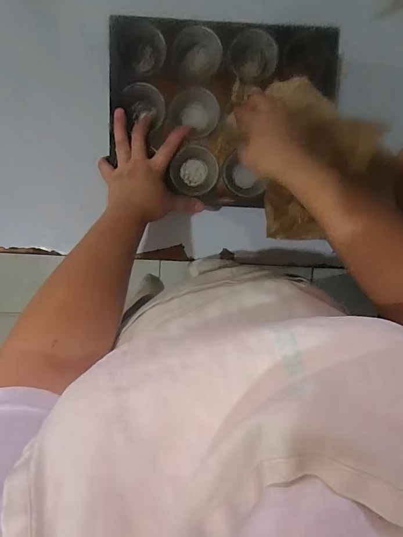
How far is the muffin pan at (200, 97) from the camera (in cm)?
54.0
